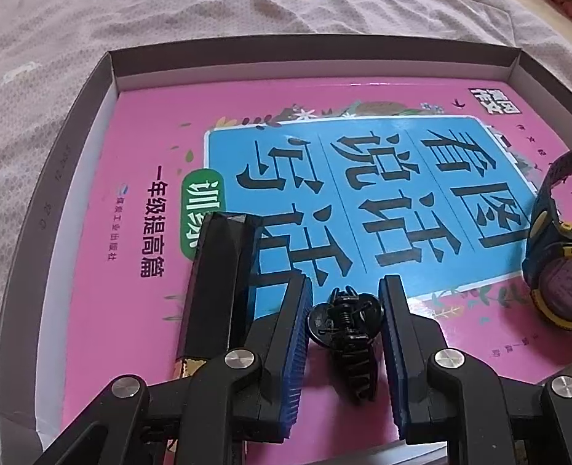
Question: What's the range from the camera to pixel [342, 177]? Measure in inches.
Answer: about 6.8 inches

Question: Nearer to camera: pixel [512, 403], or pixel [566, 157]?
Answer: pixel [512, 403]

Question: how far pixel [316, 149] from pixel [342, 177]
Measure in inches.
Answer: about 0.9 inches

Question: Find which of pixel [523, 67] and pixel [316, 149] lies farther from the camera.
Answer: pixel [523, 67]

